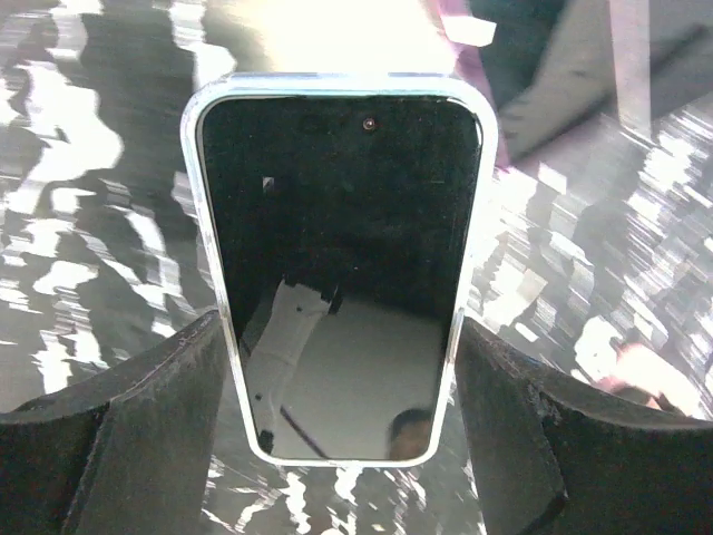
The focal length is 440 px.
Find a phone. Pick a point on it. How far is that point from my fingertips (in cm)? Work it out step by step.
Where the fingertips would meet: at (342, 324), depth ≈ 14.9 cm
Phone: at (335, 183), depth ≈ 10.6 cm
Forward = object depth - fingertip depth = 10.6 - 14.9 = -4.3 cm
Right of the fingertips ≈ -0.1 cm
Down from the fingertips ≈ -3.9 cm
Straight-line distance = sqrt(forward^2 + right^2 + down^2) = sqrt((-4.3)^2 + (-0.1)^2 + (-3.9)^2) = 5.8 cm
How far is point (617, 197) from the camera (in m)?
0.240
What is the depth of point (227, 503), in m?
0.276
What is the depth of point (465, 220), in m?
0.111
